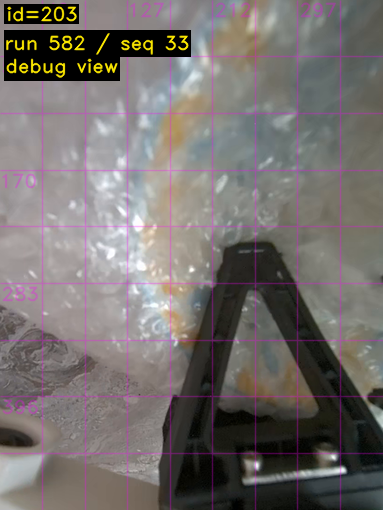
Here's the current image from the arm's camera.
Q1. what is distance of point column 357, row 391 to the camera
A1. around 8.1 cm

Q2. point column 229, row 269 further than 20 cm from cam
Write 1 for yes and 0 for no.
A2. 0

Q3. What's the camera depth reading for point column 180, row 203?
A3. around 9.8 cm

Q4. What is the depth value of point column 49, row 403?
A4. around 21.7 cm

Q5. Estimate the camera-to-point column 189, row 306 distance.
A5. around 10.8 cm

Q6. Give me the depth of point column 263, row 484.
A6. around 6.5 cm

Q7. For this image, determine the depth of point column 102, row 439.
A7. around 23.6 cm

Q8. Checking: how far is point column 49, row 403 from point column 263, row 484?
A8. around 19.8 cm

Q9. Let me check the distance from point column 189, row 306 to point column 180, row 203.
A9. around 3.4 cm

